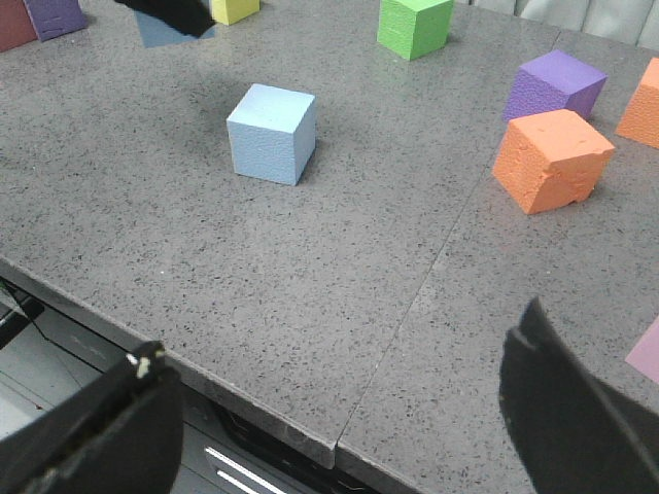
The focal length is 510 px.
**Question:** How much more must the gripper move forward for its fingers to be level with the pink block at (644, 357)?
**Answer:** Approximately 0.190 m.

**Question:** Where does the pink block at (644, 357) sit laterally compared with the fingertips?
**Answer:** Should be 0.204 m right.

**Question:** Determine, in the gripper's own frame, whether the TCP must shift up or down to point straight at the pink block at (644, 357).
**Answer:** The gripper should go down.

